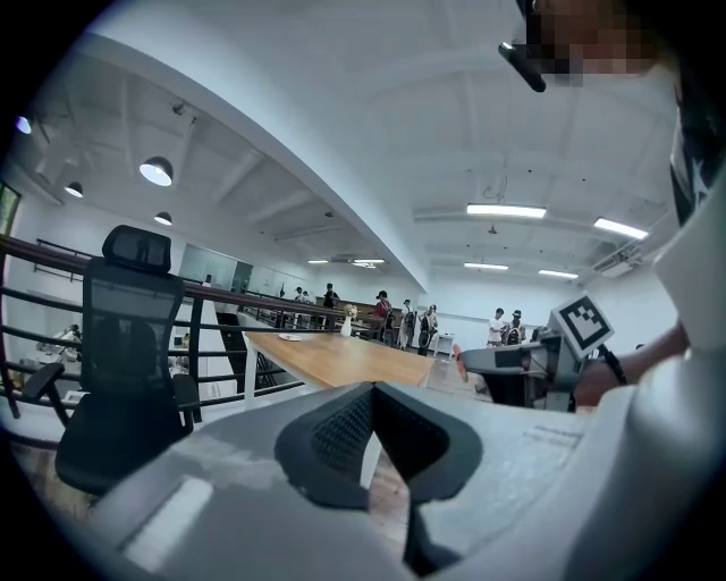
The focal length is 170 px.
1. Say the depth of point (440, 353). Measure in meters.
It's roughly 5.248 m from the lens.
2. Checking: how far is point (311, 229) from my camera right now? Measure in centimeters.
It's roughly 543.5 cm from the lens.
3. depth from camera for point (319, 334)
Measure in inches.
59.2 in from the camera.
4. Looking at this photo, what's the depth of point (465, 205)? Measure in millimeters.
Somewhere near 3192 mm.
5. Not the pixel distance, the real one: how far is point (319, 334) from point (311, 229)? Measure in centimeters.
Best guess: 488.3 cm.
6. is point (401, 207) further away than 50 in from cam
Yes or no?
Yes.
